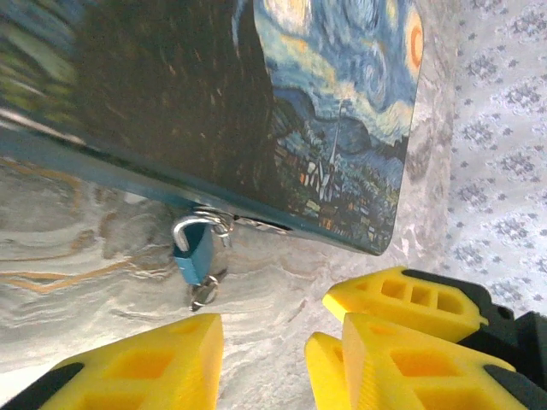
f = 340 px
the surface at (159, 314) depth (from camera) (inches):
6.0
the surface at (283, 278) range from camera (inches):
8.9
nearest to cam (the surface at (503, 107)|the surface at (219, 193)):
surface at (219, 193)
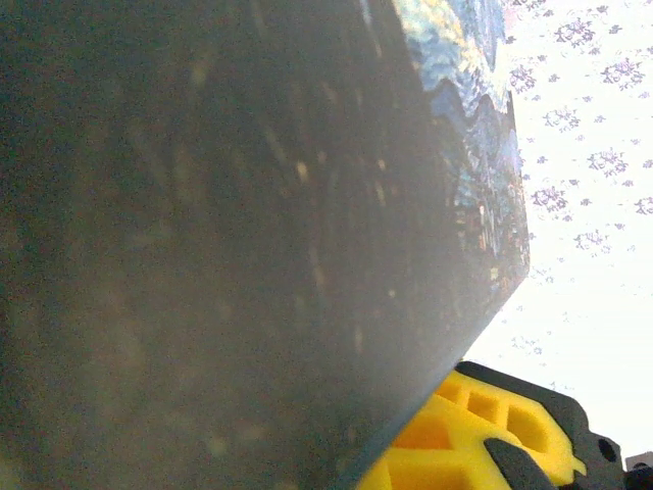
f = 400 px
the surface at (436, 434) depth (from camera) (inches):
2.6
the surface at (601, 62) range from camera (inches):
21.5
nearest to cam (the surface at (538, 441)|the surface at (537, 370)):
surface at (538, 441)
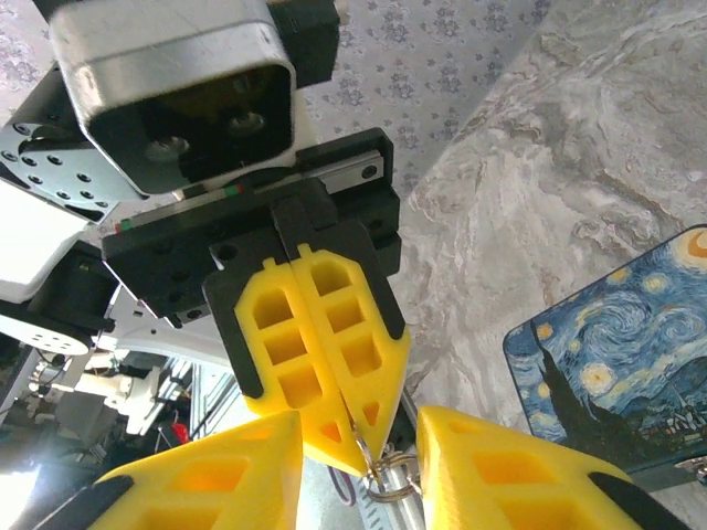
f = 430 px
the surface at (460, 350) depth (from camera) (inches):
19.8
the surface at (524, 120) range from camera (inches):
22.9
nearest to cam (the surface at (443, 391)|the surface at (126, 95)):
surface at (126, 95)
